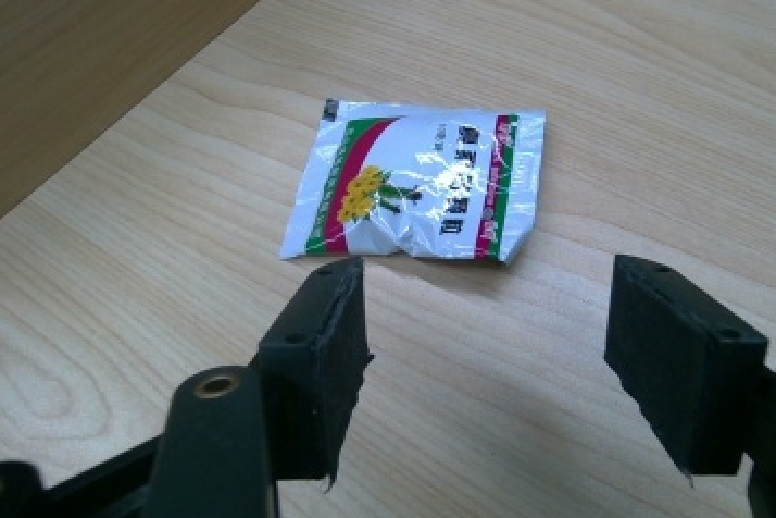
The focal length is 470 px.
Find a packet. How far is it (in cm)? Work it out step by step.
Pixel: (420, 181)
Edge pixels: (302, 179), (534, 191)
Size in pixels = √((534 - 302)² + (191 - 179)²) = 232 px
True size ≈ 8.0 cm
Depth = focal length × true size / size in pixels = 470 × 8.0 / 232 = 16.2 cm
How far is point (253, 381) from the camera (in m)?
0.064
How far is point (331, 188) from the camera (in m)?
0.159
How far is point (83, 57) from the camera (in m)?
0.164
